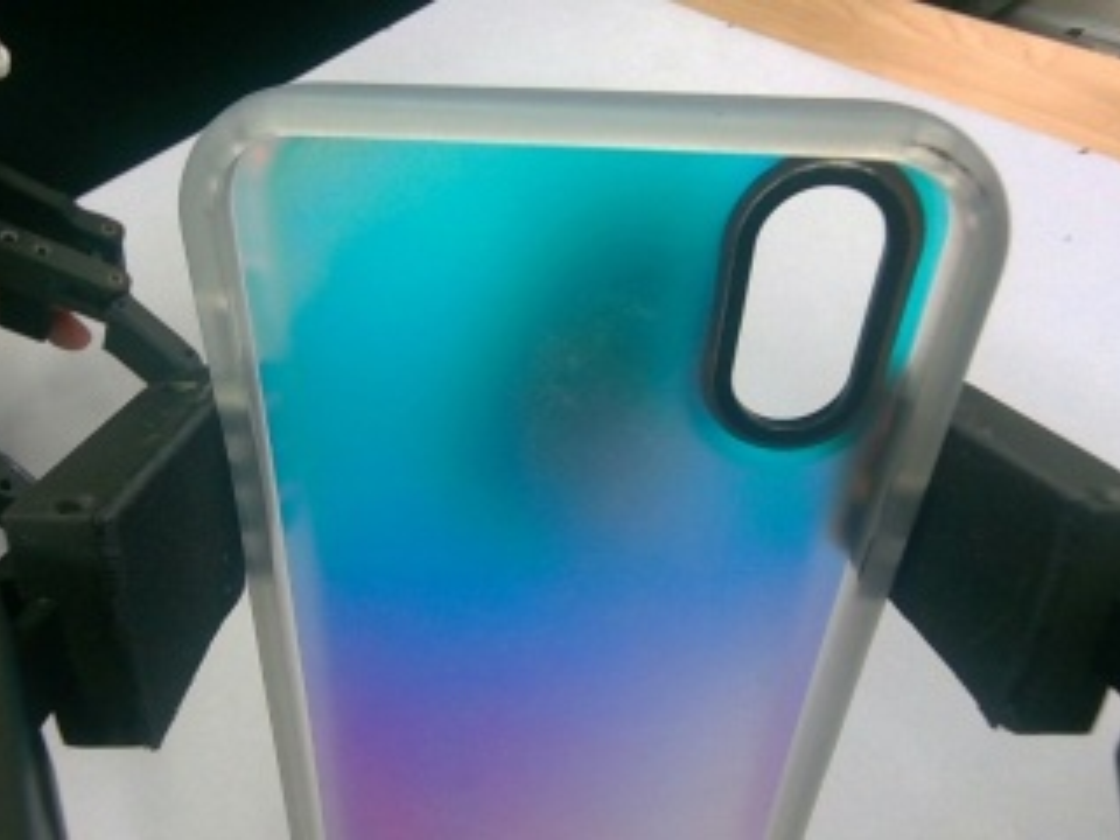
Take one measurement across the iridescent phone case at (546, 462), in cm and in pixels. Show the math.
True size ~ 6.8 cm
Endpoints: (229, 462), (932, 462)
Size in pixels = 932 - 229 = 703 px
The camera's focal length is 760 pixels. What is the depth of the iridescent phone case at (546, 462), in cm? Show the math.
Depth = focal length * true size / size in pixels = 760 * 6.8 / 703 = 7.4 cm
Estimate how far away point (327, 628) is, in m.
0.084
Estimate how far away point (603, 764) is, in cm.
9.1
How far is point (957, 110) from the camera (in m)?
0.355
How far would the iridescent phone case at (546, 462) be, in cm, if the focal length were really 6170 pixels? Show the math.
Depth = focal length * true size / size in pixels = 6170 * 6.8 / 703 = 59.7 cm
